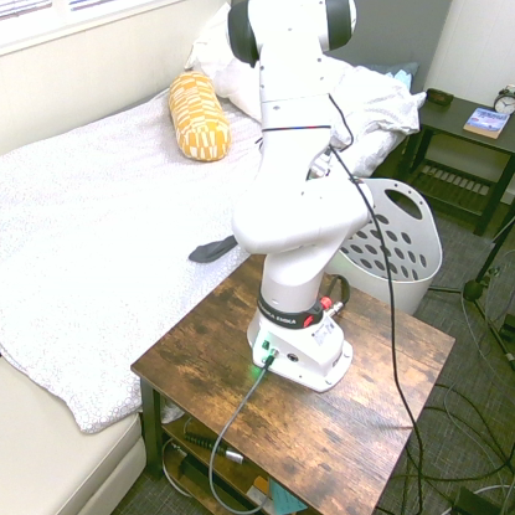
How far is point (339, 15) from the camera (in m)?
0.772
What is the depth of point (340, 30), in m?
0.784
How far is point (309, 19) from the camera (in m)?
0.779
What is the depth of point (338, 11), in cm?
77.0
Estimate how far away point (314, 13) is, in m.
0.776
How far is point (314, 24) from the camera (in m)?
0.781
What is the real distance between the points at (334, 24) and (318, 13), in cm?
3.1
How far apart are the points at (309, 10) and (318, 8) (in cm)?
1.4
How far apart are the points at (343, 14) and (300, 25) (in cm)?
6.6
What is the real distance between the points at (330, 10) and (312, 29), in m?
0.038
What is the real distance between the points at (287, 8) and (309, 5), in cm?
3.5
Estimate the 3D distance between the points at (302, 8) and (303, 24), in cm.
2.4
